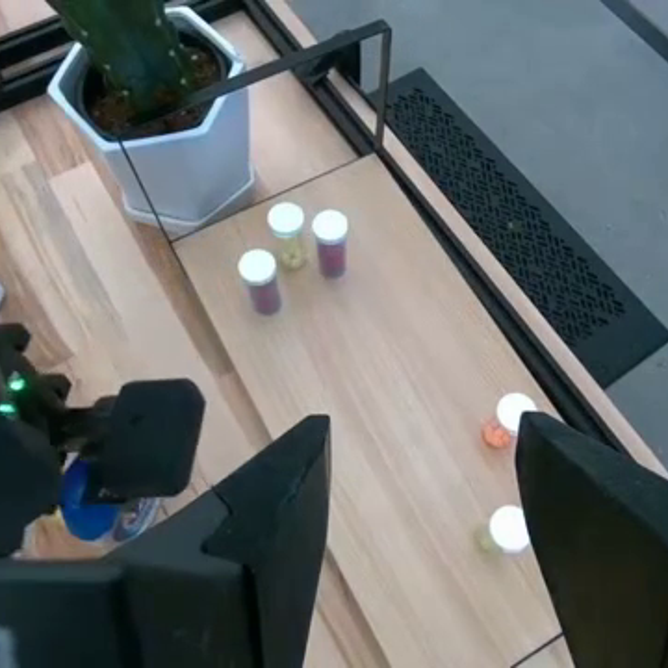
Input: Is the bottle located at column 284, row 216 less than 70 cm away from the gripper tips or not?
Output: yes
